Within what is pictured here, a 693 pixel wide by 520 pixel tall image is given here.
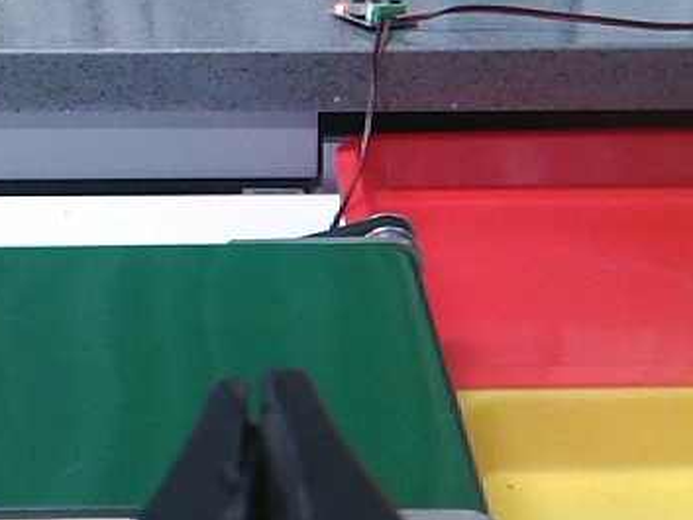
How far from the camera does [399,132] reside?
0.595 metres

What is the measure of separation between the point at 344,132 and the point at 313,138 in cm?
2.0

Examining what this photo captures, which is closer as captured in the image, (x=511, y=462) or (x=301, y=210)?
(x=511, y=462)

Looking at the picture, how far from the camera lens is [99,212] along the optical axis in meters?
0.575

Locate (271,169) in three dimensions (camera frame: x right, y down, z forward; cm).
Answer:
(-4.7, -5.7, 60.9)

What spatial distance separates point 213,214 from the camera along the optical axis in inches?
22.69

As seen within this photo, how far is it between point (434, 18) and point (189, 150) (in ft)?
0.574

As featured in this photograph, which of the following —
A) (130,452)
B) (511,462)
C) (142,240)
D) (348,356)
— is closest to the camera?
(130,452)

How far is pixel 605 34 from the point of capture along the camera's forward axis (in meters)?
0.578

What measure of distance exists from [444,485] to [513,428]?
109 millimetres

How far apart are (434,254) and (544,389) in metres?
0.164

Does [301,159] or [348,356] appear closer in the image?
[348,356]

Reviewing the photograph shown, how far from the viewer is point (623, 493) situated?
0.382 metres

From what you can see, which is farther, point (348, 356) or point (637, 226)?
point (637, 226)

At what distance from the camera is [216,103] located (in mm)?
560

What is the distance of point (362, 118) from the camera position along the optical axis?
584 millimetres

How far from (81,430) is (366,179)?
325 mm

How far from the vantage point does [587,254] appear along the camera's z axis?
54.3 centimetres

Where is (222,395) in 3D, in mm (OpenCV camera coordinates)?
(-14, 16, 113)

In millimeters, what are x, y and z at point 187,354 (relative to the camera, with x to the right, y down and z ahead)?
(-55, 32, 332)

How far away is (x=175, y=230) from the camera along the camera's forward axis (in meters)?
0.558

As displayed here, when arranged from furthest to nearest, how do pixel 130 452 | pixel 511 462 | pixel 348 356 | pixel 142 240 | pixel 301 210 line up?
pixel 301 210, pixel 142 240, pixel 511 462, pixel 348 356, pixel 130 452

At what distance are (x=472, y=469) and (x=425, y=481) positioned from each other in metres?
0.016
